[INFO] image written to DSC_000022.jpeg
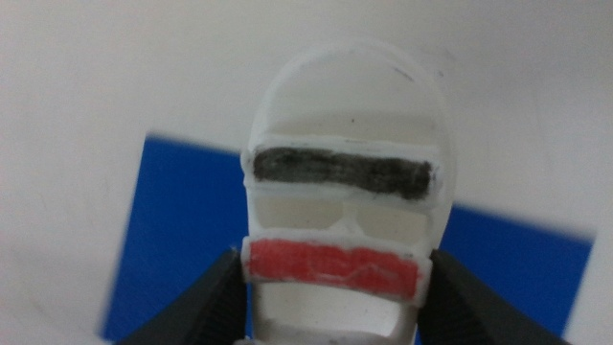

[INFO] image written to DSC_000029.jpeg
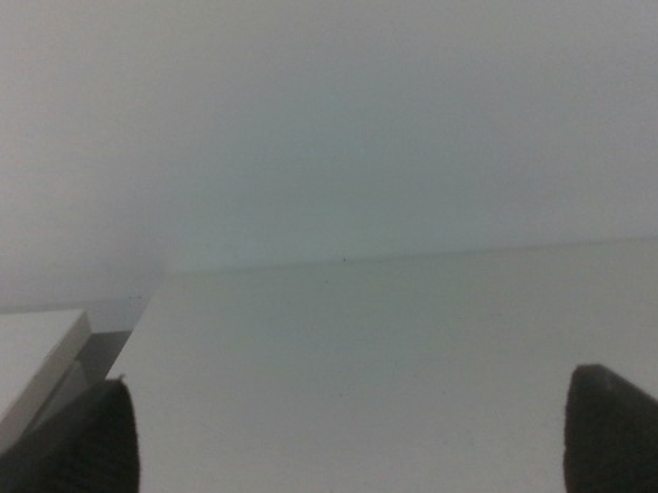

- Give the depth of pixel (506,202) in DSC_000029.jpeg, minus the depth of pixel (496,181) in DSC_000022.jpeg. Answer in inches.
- 17.9 in
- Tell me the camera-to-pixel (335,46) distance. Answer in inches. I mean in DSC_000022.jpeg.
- About 7.2 in
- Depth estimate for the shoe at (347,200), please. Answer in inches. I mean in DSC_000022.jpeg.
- About 3.8 in
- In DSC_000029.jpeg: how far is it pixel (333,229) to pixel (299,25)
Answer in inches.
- About 7.2 in
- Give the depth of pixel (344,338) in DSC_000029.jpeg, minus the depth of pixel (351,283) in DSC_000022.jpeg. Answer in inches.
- 17.5 in
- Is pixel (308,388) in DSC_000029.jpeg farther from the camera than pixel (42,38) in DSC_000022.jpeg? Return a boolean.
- True
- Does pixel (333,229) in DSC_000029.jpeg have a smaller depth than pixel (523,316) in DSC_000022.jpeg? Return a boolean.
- False
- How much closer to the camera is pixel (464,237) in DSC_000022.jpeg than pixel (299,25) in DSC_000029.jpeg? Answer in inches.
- 15.6 in
